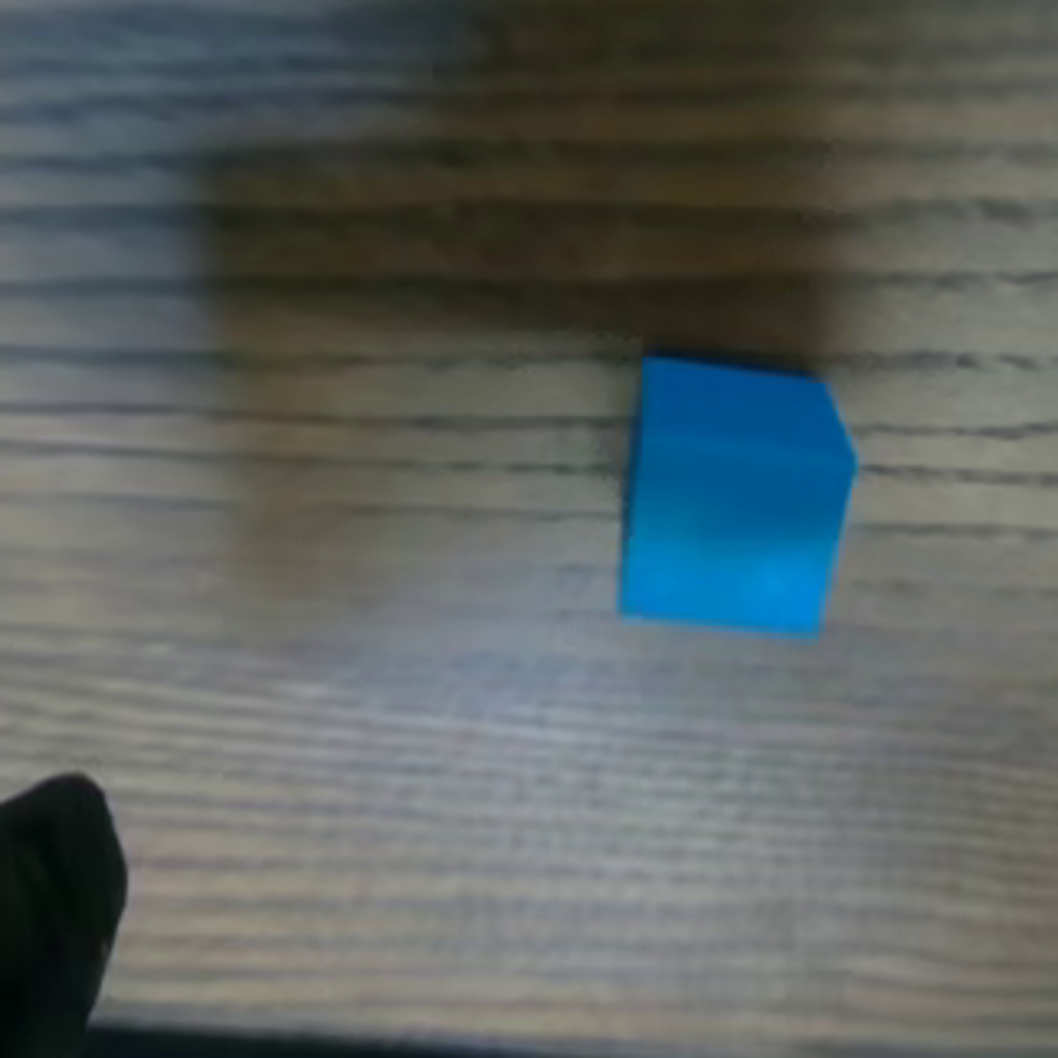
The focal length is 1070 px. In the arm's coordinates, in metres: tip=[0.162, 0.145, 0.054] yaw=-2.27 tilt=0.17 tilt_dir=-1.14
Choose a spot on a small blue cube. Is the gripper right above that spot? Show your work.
Small blue cube: pixel (735, 542)
Spot straight below the gripper: (646, 588)
Error right in the image ≈ 0.012 m
Error up in the image ≈ 0.006 m
Image right, in the arm's axes = (cos(yaw), sin(yaw)) = (cos(-2.27), sin(-2.27)) = (-0.644, -0.765)
Image up, in the arm's axes = (-sin(yaw), cos(yaw)) = (0.765, -0.644)
Move = error right × image right + error up × image up = 0.012 × (-0.644, -0.765) + 0.006 × (0.765, -0.644) = (-0.003, -0.013) m
Target = tip + move = (0.162, 0.145) + (-0.003, -0.013) = (0.159, 0.132) m
Length of the move = √((-0.003)² + (-0.013)²) = 0.013 m
Lined up (within 0.02 m)? 0.013 < 0.02, so yes
